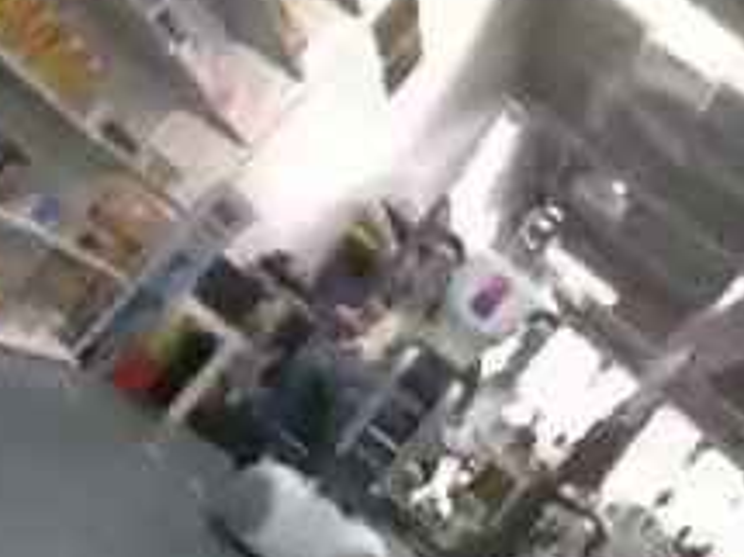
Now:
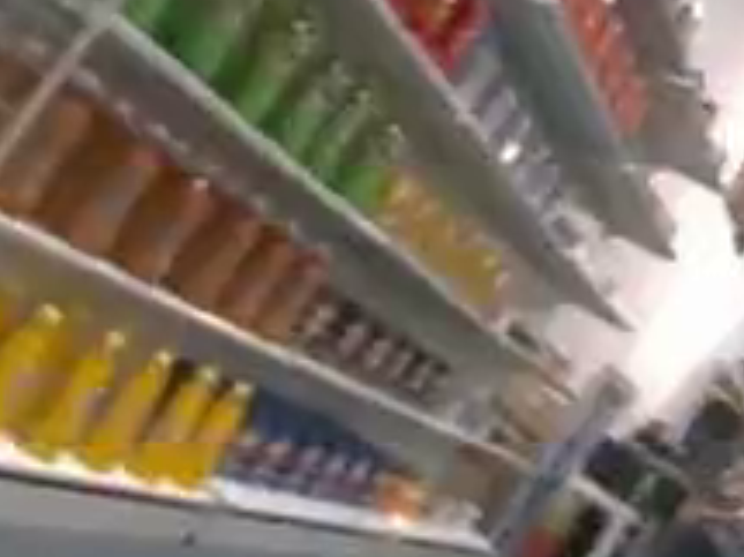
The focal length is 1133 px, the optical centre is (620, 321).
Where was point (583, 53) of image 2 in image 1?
out of view
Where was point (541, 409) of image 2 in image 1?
[145, 220]
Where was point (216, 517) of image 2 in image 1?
out of view
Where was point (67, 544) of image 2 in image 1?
out of view
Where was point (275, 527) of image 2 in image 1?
out of view
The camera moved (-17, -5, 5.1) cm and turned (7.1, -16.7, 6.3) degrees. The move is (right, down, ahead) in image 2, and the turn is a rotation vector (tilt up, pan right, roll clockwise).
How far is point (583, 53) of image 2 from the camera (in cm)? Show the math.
Match in image 1: out of view, so can't triangulate
Depth by eye ≈ 248.9 cm
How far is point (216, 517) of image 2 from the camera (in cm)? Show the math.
Match in image 1: out of view, so can't triangulate
Depth by eye ≈ 221.3 cm
